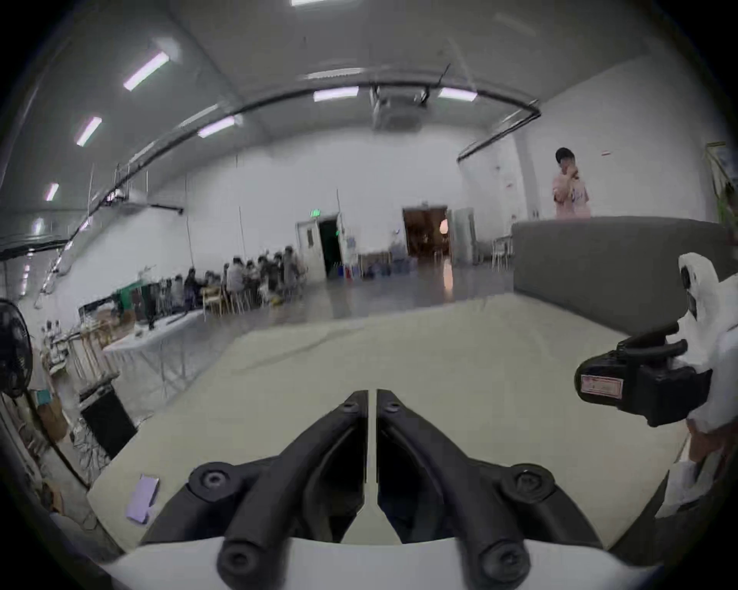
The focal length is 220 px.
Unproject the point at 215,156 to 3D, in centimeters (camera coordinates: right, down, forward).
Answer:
(-554.9, -499.8, 552.9)

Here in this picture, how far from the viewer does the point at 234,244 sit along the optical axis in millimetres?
6619

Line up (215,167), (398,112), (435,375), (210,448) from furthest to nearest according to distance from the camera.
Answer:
1. (215,167)
2. (398,112)
3. (435,375)
4. (210,448)

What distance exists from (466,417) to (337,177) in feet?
24.386

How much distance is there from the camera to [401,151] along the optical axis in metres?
6.382

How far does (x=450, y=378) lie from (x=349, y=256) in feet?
21.296

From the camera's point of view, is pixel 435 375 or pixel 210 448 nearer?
pixel 210 448

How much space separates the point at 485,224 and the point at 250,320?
26.008 feet

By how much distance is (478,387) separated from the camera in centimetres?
57.7

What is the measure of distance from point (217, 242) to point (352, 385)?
8.250 m

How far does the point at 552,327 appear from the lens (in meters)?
0.804

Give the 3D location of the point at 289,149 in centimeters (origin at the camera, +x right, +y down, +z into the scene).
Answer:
(-274.7, -502.5, 609.8)

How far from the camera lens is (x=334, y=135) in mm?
6101

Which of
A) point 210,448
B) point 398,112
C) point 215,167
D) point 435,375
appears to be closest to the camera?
point 210,448

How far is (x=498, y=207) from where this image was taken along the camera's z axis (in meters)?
6.946

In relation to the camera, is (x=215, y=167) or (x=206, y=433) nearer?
(x=206, y=433)

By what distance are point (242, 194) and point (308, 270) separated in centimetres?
367.2

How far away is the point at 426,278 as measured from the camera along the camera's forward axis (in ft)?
19.004

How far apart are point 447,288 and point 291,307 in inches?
130.37

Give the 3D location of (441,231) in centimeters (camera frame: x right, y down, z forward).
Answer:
(266.7, -235.9, 758.1)

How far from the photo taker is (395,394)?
0.633m

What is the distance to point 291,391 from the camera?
0.704 metres
